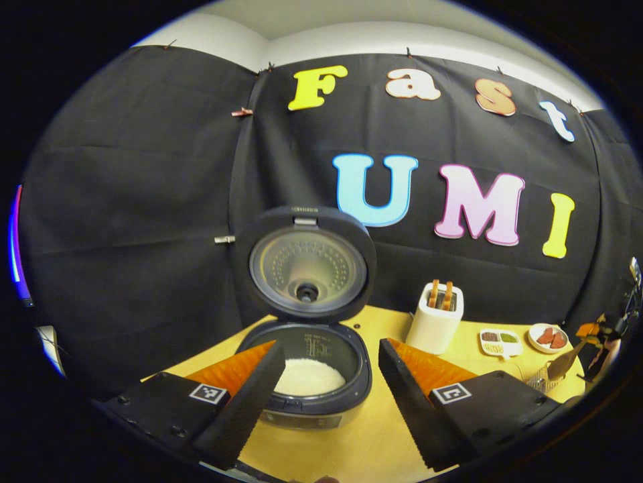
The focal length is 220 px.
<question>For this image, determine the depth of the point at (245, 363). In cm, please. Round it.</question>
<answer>10cm.</answer>
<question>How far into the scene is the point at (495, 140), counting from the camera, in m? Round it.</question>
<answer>0.51m.</answer>
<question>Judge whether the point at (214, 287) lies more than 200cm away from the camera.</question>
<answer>No.</answer>
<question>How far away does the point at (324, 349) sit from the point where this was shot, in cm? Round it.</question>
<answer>40cm.</answer>
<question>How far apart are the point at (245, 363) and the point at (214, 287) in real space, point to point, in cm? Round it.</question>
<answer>98cm.</answer>
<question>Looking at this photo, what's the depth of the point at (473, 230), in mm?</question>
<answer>628mm.</answer>
